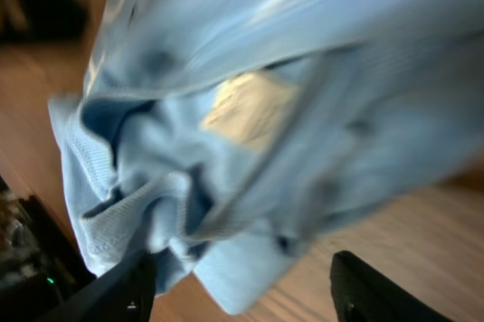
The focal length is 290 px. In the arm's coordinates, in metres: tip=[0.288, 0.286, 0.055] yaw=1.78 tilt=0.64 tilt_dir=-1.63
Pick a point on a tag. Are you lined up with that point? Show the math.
Tag: at (246, 99)
Spot straight below the gripper: (318, 200)
Gap right in the picture ≈ -0.015 m
Gap up in the picture ≈ 0.050 m
Picture right, in the arm's axes = (cos(yaw), sin(yaw)) = (cos(1.78), sin(1.78)) = (-0.208, 0.978)
Picture up, in the arm's axes = (-sin(yaw), cos(yaw)) = (-0.978, -0.208)
Move = gap right × picture right + gap up × picture up = -0.015 × (-0.208, 0.978) + 0.050 × (-0.978, -0.208) = (-0.046, -0.025) m
Target = tip + move = (0.288, 0.286) + (-0.046, -0.025) = (0.242, 0.261) m
Distance to move = √((-0.046)² + (-0.025)²) = 0.052 m
Lined up (within 0.02 m)? 0.052 ≥ 0.02, so no
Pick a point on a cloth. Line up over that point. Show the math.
Cloth: at (143, 131)
Spot straight below the gripper: (318, 200)
Gap right in the picture ≈ -0.074 m
Gap up in the picture ≈ 0.033 m
Picture right, in the arm's axes = (cos(yaw), sin(yaw)) = (cos(1.78), sin(1.78)) = (-0.208, 0.978)
Picture up, in the arm's axes = (-sin(yaw), cos(yaw)) = (-0.978, -0.208)
Move = gap right × picture right + gap up × picture up = -0.074 × (-0.208, 0.978) + 0.033 × (-0.978, -0.208) = (-0.017, -0.079) m
Target = tip + move = (0.288, 0.286) + (-0.017, -0.079) = (0.271, 0.207) m
Distance to move = √((-0.017)² + (-0.079)²) = 0.081 m
Lined up to begin with (within 0.02 m)? 0.081 ≥ 0.02, so no
